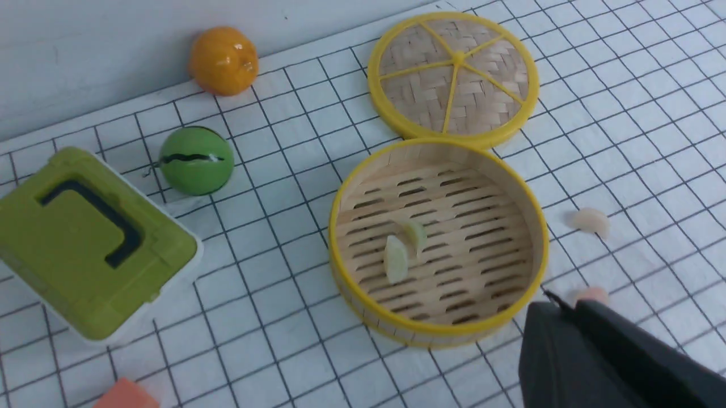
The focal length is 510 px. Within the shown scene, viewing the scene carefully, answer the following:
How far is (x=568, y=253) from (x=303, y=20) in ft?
1.441

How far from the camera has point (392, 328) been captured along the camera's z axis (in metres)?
0.470

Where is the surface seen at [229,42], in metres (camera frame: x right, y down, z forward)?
(-0.157, -0.193, 0.589)

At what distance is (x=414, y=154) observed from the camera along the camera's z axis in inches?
21.66

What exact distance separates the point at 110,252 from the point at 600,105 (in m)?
0.596

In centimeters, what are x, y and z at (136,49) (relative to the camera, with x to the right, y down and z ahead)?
(-26.7, -18.8, 59.7)

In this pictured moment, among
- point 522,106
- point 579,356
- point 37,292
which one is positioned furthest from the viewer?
point 522,106

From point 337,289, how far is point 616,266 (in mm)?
307

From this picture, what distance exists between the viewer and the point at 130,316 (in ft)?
1.470

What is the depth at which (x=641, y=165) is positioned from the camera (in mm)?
625

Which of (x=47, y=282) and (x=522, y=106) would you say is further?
(x=522, y=106)

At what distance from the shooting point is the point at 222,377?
49.7 centimetres

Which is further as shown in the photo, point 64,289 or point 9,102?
point 9,102

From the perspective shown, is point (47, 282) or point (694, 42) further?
point (694, 42)

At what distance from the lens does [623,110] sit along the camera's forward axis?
26.12 inches

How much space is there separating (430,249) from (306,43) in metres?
0.363

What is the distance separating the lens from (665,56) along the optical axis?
27.99 inches

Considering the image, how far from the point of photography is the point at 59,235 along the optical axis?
0.456 meters

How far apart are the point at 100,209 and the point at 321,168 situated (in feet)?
0.778

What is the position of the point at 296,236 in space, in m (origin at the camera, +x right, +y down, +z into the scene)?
(-0.078, 0.028, 0.566)

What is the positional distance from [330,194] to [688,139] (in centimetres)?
45.5

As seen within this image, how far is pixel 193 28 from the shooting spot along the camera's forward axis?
608 mm

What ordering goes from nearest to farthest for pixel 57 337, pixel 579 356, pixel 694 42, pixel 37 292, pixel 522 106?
pixel 579 356, pixel 37 292, pixel 57 337, pixel 522 106, pixel 694 42
